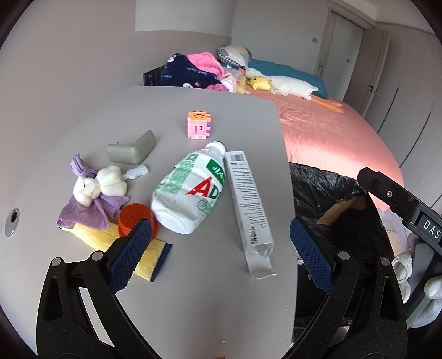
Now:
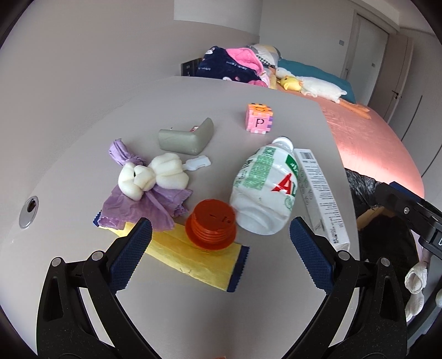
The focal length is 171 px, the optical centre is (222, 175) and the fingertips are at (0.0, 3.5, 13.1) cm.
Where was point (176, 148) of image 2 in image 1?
[121, 160]
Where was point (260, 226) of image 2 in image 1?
[177, 226]
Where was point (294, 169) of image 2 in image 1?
[217, 172]
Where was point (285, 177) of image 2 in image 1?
[203, 180]
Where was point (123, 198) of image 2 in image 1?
[76, 205]
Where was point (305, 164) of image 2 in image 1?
[233, 166]
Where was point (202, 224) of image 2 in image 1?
[124, 224]
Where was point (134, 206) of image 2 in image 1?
[83, 211]
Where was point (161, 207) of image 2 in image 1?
[102, 211]
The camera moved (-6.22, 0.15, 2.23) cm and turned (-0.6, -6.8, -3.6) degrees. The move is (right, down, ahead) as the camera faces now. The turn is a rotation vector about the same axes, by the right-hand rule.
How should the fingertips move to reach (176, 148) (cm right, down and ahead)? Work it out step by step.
Match in image 1: (121, 160)
Lens distortion: too large to triangulate
Depth ≈ 21.8 cm
Right of the camera ≈ -6.0 cm
Down from the camera ≈ -3.6 cm
From the fingertips = (right, down, depth) − fingertips = (-6.0, -3.6, 21.8) − (0.0, 3.5, 13.1) = (-6.0, -7.1, 8.7) cm
Is that point where the fingertips would close? no
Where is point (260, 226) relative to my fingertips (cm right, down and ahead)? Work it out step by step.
Match in image 1: (177, 226)
Lens distortion: small
With the camera's turn undone = (177, 226) rotated by (0.6, 6.8, 3.6) degrees = (195, 221)
Shift in x = 195 − 260 = -65 px
Pixels from centre = 195 − 222 = -27 px
Depth = (focal length × move right − pixels from centre × move ahead) / shift = (171 × (-6.22) − (-27) × 2.23) / (-65) = (-1063.62 − (-60.21)) / (-65) = -1003.41 / (-65) = 15.4 cm
Right of the camera ≈ 3.6 cm
Down from the camera ≈ 4.8 cm
From the fingertips = (right, down, depth) − fingertips = (3.6, 4.8, 15.4) − (0.0, 3.5, 13.1) = (3.6, 1.3, 2.3) cm
Is that point where the fingertips would close? no
